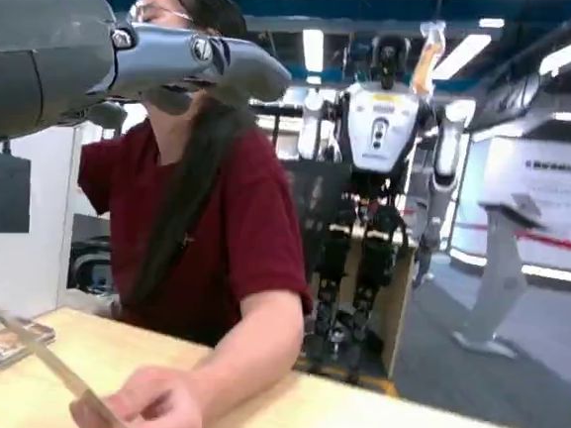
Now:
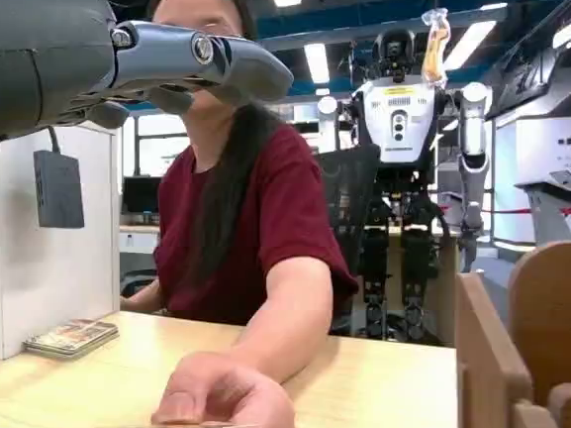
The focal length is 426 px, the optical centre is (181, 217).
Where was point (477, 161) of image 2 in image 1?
[446, 180]
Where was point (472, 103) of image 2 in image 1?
[452, 122]
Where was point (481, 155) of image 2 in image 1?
[450, 174]
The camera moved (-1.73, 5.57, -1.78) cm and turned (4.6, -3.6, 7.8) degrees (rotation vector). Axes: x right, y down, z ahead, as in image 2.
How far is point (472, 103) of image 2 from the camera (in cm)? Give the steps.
In image 1: (452, 122)
Lens distortion: small
Corrected for the turn = (452, 122) rotated by (-4.6, 3.6, -7.8) degrees = (472, 116)
Parallax in y = 116 − 103 = 13 px
Pixels from centre = 116 − 217 = -101 px
Depth = (focal length × move down − pixels from centre × move ahead) ÷ parallax = (426 × 5.57 − (-101) × (-1.78)) ÷ 13 = (2372.82 − 179.78) ÷ 13 = 2193.04 ÷ 13 = 168.7 cm
